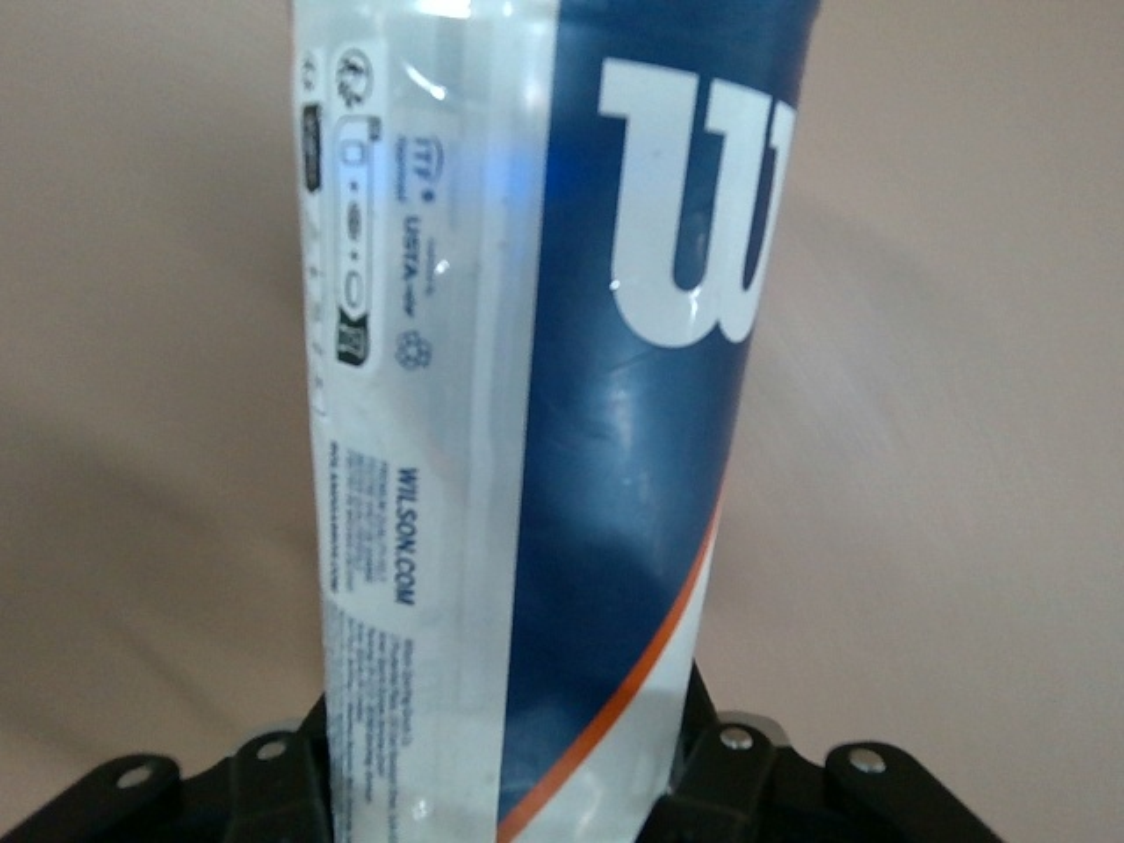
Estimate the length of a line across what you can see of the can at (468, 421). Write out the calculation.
Physical span ≈ 5.8 cm
Endpoints: (311, 421), (733, 421)
Span in the image = 733 − 311 = 422 px
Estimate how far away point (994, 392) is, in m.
0.183
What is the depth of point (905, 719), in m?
0.204
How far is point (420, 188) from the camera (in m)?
0.076
